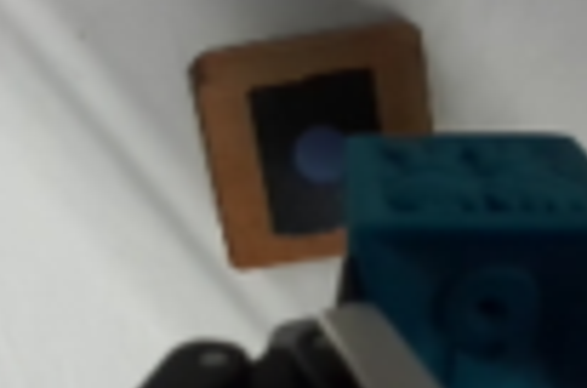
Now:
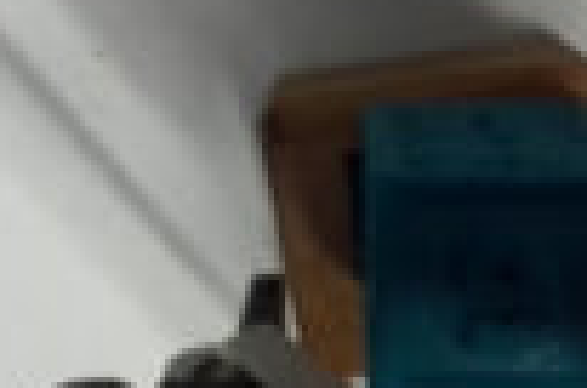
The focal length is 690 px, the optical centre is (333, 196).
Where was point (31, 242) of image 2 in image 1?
[24, 182]
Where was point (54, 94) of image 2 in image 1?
[44, 64]
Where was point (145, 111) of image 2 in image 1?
[111, 76]
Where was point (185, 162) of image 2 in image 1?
[141, 115]
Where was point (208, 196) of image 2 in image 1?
[159, 141]
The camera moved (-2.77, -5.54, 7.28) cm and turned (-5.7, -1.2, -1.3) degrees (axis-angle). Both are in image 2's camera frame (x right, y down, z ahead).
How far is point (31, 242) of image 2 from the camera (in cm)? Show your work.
In image 1: (24, 182)
Lens distortion: small
Without the rotation = (24, 182) rotated by (5.7, 1.2, 1.3) degrees = (40, 107)
Parallax in y = 107 - 242 = -135 px
Pixels from centre = 107 - 196 = -89 px
Depth = (focal length · move down - pixels from centre · move ahead) / parallax = (690 · (-5.54) - (-89) · 7.28) / (-135) = (-3822.6 - (-647.92)) / (-135) = -3174.68 / (-135) = 23.5 cm
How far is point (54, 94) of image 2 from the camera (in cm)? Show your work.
In image 1: (44, 64)
Lens distortion: small
Without the rotation = (44, 64) rotated by (5.7, 1.2, 1.3) degrees = (58, -14)
Parallax in y = -14 - 94 = -108 px
Pixels from centre = -14 - 196 = -210 px
Depth = (focal length · move down - pixels from centre · move ahead) / parallax = (690 · (-5.54) - (-210) · 7.28) / (-108) = (-3822.6 - (-1528.8)) / (-108) = -2293.8 / (-108) = 21.2 cm
